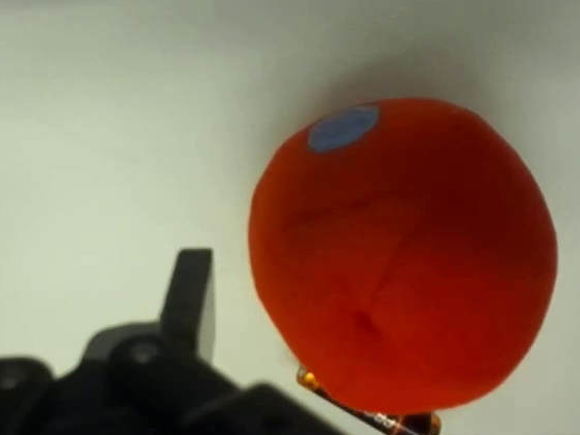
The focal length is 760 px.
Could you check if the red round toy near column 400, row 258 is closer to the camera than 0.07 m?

no

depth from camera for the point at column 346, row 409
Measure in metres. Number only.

0.259

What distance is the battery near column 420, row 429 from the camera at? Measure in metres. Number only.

0.257

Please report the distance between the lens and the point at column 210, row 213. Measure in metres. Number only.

0.249

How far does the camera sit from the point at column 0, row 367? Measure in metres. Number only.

0.108

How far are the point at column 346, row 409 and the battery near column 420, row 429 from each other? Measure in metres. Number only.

0.025

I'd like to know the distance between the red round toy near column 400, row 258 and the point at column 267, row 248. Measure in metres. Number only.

0.038

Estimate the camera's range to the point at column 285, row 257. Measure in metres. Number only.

0.186

